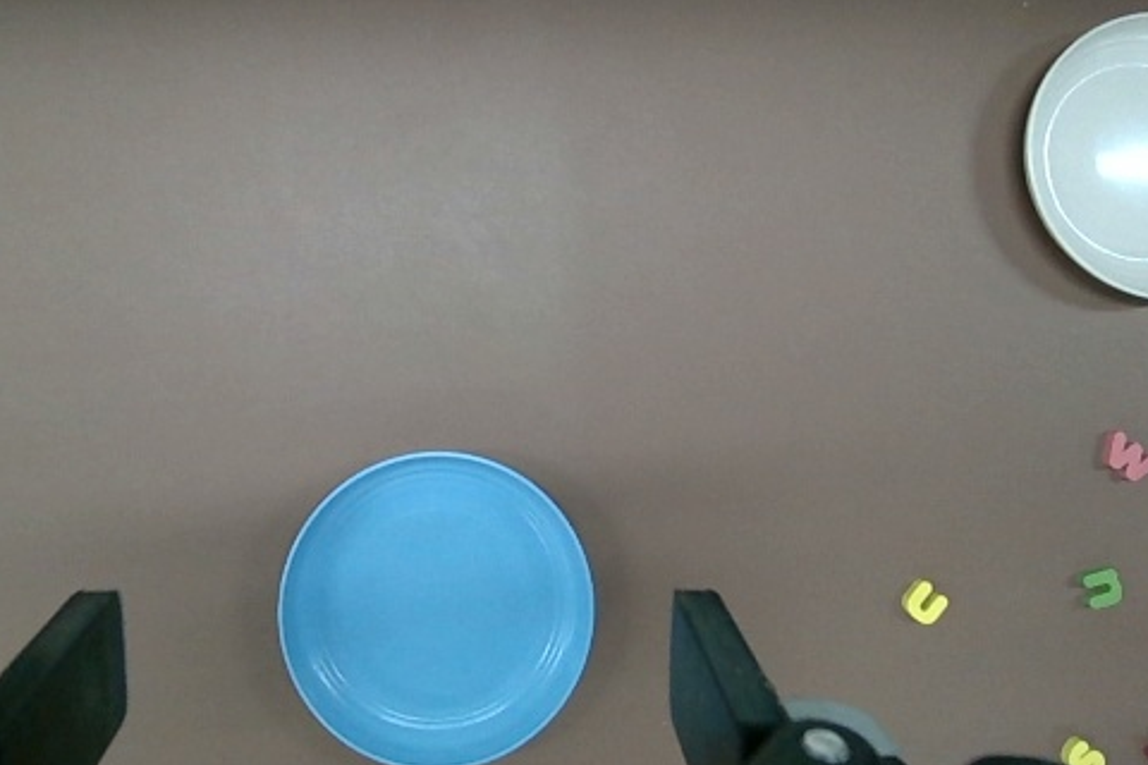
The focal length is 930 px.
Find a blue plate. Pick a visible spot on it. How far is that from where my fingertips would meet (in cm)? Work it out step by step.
Where the fingertips would meet: pixel (401, 609), depth ≈ 16.4 cm
Blue plate: pixel (438, 596), depth ≈ 60.0 cm
Ahead = object depth - fingertip depth = 60.0 - 16.4 = 43.6 cm
Right of the fingertips ≈ -0.3 cm
Down from the fingertips ≈ 15.6 cm
Distance = √(ahead² + right² + down²) = √(43.6² + (-0.3)² + 15.6²) = 46.3 cm
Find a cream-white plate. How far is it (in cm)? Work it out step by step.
Position in the image: (1125, 111)
Edge pixels: (1121, 17), (1121, 290)
Apparent size = 290 - 17 = 273 px
Physical size ≈ 19.0 cm
Distance from the camera = focal length · physical size / apparent size = 930 · 19.0 / 273 = 64.7 cm
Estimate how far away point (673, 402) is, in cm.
61.7
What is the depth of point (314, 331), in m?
0.611
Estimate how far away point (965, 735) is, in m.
0.611
